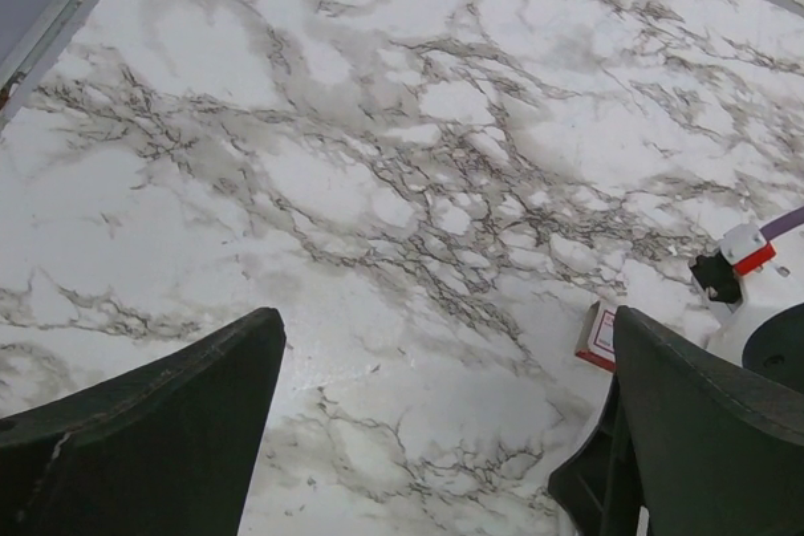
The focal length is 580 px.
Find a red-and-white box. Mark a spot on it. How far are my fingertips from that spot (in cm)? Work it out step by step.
Where the fingertips would meet: pixel (446, 321), depth: about 14.9 cm
Red-and-white box: pixel (596, 337), depth: about 38.8 cm
Forward = object depth - fingertip depth = 38.8 - 14.9 = 23.9 cm
Right of the fingertips: about 8.9 cm
Down from the fingertips: about 4.1 cm
Total distance = sqrt(forward^2 + right^2 + down^2) = sqrt(23.9^2 + 8.9^2 + 4.1^2) = 25.8 cm
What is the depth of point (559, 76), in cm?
47.5
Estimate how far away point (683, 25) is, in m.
0.527
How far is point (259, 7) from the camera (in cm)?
43.3
